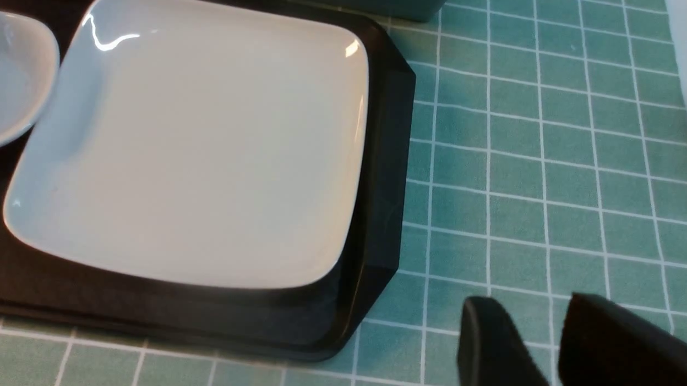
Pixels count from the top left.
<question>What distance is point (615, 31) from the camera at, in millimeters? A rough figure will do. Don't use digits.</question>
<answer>five hundred two millimetres</answer>
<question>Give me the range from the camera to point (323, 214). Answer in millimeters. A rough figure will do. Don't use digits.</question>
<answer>three hundred seventy-seven millimetres</answer>
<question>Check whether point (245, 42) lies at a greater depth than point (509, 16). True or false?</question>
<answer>false</answer>
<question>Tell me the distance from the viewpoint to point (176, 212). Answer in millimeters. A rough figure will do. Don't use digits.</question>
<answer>three hundred seventy-one millimetres</answer>
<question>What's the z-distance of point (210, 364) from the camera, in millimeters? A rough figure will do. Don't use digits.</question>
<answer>three hundred thirty-seven millimetres</answer>
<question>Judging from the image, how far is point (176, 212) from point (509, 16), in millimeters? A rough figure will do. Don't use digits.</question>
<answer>three hundred sixty-five millimetres</answer>
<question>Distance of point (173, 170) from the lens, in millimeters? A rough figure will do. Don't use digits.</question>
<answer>three hundred eighty-five millimetres</answer>
